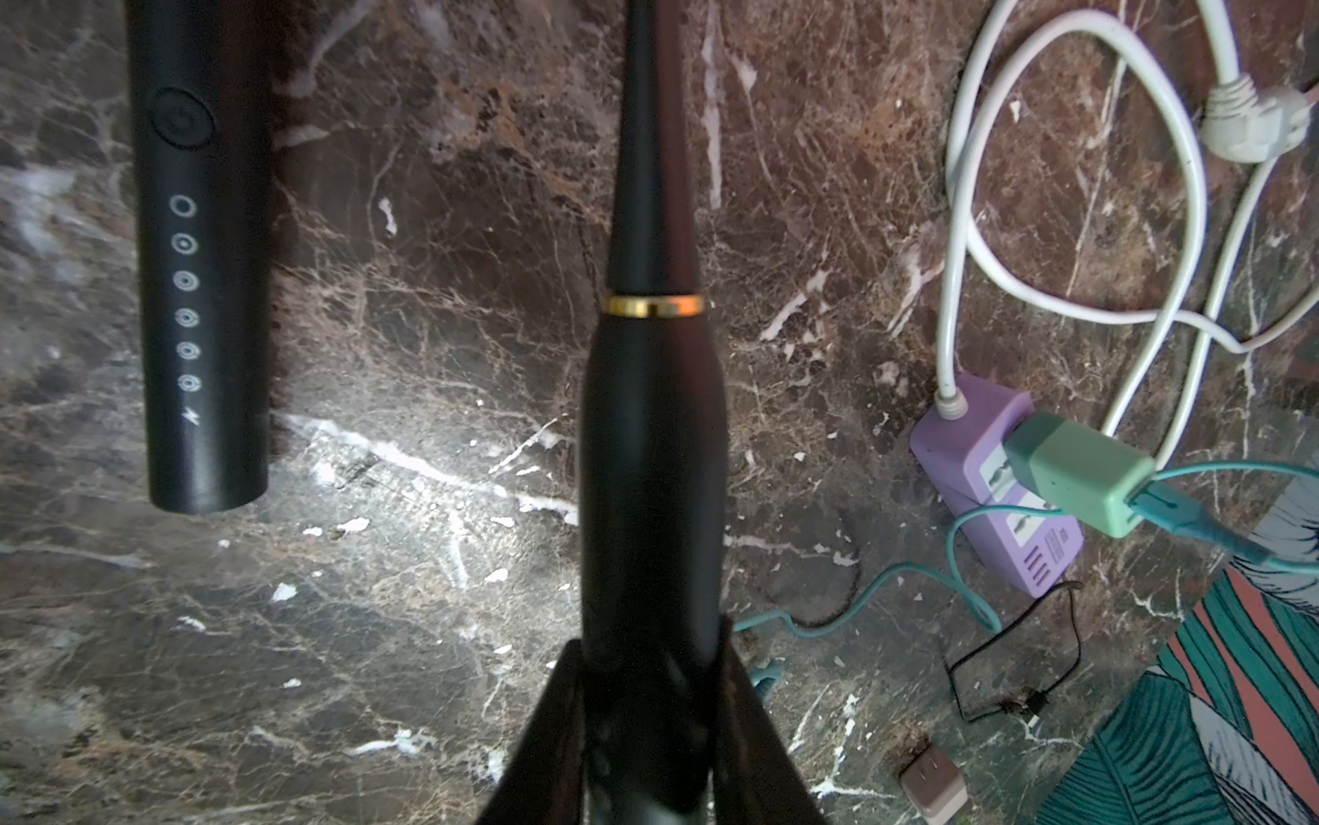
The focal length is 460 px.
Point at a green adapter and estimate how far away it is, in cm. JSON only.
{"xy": [1078, 468], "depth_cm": 20.3}
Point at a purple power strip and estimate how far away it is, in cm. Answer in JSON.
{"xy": [1028, 548], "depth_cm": 27.5}
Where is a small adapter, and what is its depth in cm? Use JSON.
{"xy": [931, 780], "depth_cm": 36.0}
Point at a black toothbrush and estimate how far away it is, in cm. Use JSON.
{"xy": [199, 44], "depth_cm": 9.6}
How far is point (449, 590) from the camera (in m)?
0.178
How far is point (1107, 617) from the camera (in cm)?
43.7
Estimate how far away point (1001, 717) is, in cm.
41.5
